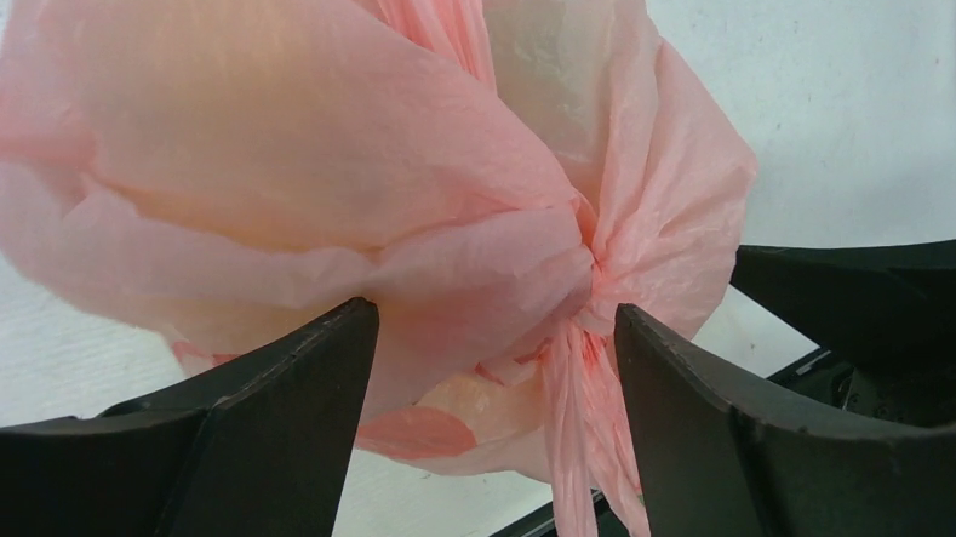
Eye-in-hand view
the tight twist seen at (x=589, y=273) less than 2.1 centimetres from the end effector fingertips
Reply YES or NO.
Answer: NO
